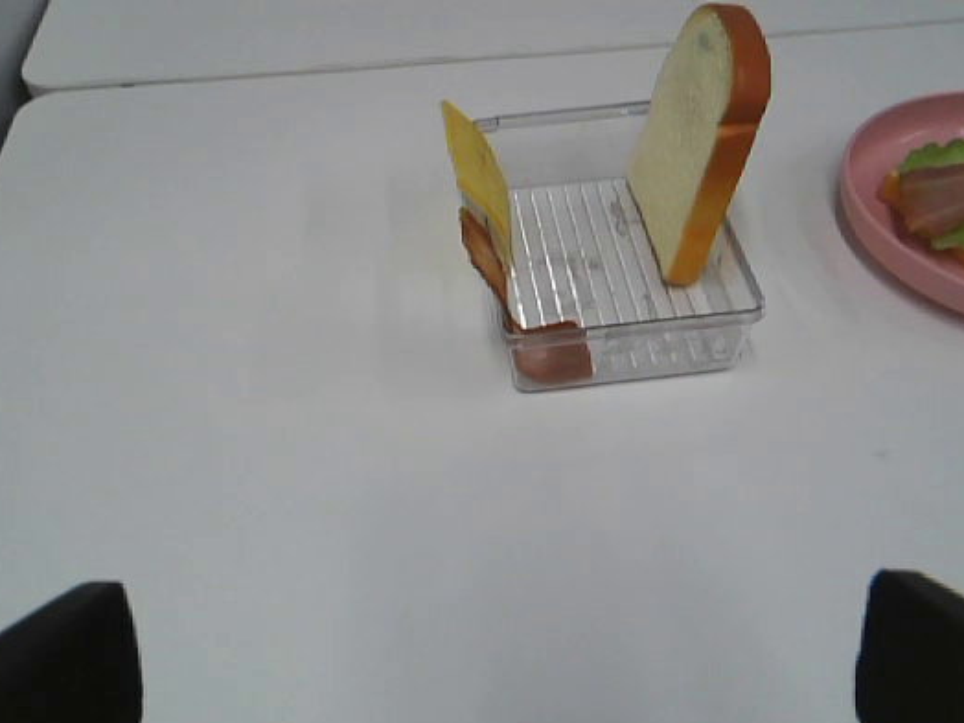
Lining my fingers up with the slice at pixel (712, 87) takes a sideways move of 4.5 inches right.
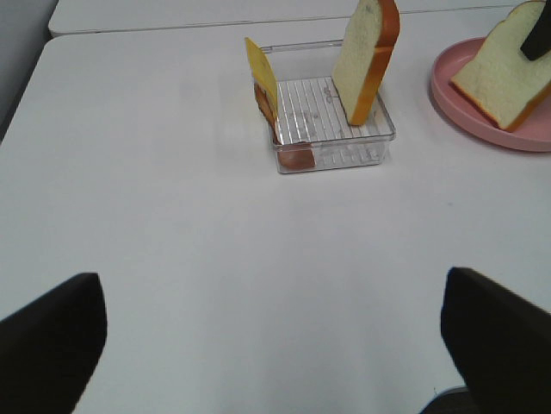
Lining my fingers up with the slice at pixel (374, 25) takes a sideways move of 4.5 inches right.
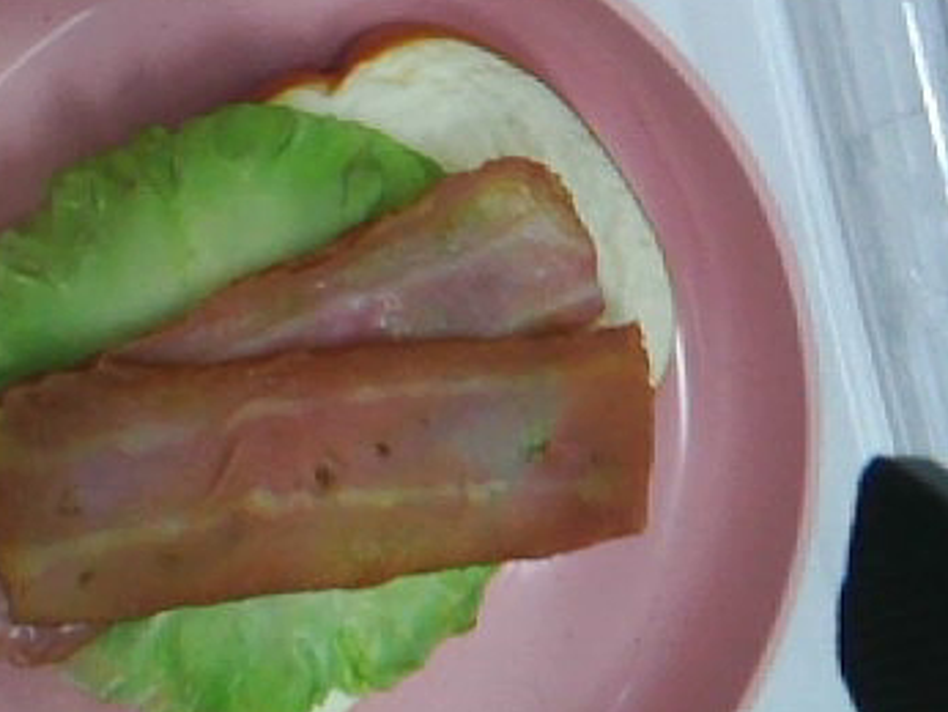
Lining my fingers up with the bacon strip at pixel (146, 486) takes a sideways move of 1.1 inches left.
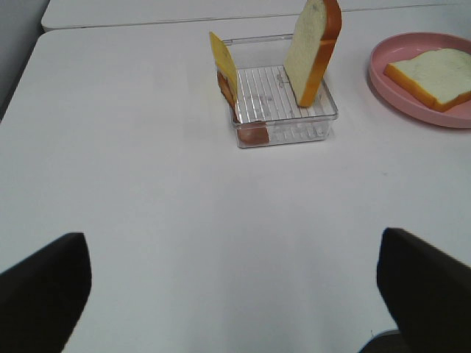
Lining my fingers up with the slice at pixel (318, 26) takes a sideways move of 4.4 inches right.
